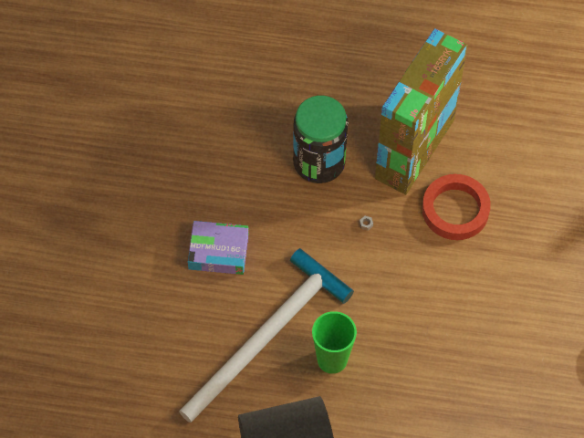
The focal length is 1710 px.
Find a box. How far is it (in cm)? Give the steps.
Location: (218, 247)
Edges: (190, 245), (245, 250)
Apparent span = sqrt((245 - 190)^2 + (250 - 245)^2) = 55 px
Real span ≈ 8.8 cm
Distance = focal length * real span / apparent span = 1710 * 8.8 / 55 = 273.6 cm
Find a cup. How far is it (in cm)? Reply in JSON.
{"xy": [333, 340], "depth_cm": 262.5}
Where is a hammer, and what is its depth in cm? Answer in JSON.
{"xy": [270, 328], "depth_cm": 263.1}
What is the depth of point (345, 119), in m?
2.66
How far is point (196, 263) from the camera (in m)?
2.68
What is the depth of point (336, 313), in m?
2.55
